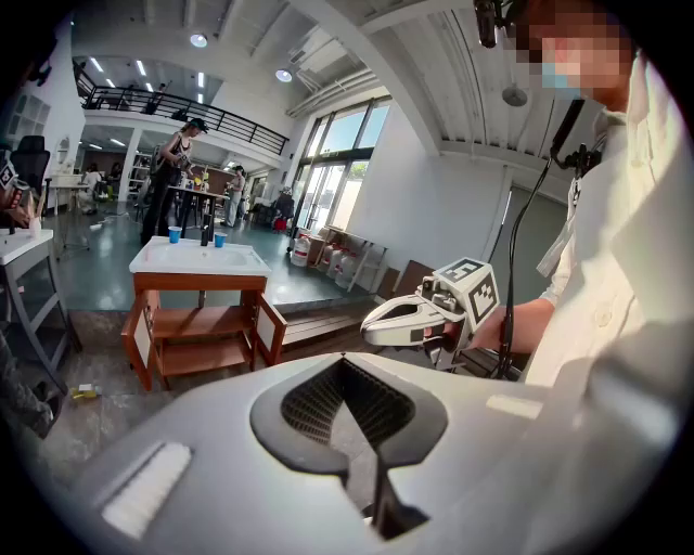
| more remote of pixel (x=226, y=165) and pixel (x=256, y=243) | Pixel (x=226, y=165). |
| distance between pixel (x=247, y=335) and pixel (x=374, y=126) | 447 centimetres. |
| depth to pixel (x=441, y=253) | 205 centimetres. |
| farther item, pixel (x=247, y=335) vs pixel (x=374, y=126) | Pixel (x=374, y=126). |
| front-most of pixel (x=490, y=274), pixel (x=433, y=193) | Pixel (x=490, y=274). |
